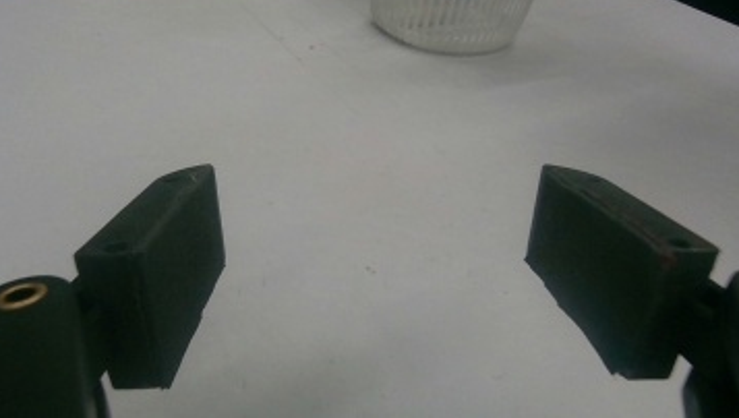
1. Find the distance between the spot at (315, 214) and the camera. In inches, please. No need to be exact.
8 inches.
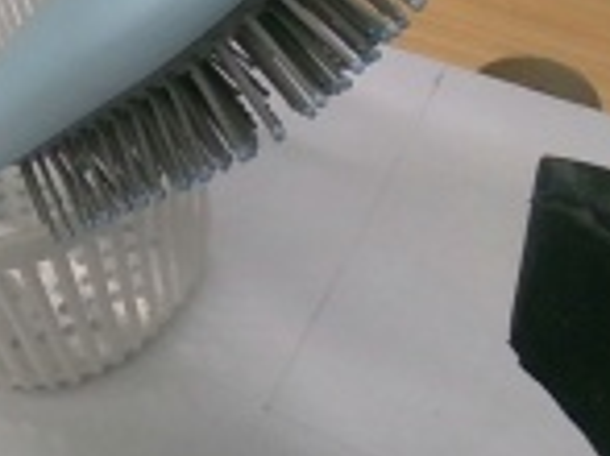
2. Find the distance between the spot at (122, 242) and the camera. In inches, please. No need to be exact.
8 inches.
